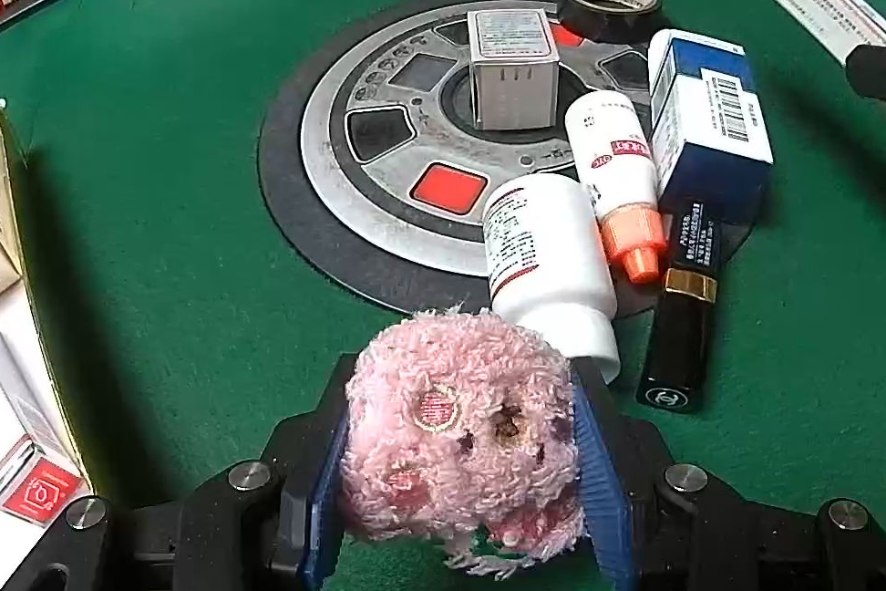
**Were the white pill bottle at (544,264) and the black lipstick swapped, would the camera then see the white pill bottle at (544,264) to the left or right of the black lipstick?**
Right.

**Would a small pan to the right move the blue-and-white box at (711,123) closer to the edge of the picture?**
No.

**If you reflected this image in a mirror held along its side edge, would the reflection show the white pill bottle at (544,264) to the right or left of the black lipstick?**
Right.

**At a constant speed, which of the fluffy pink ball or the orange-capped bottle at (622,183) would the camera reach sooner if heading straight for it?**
The fluffy pink ball.

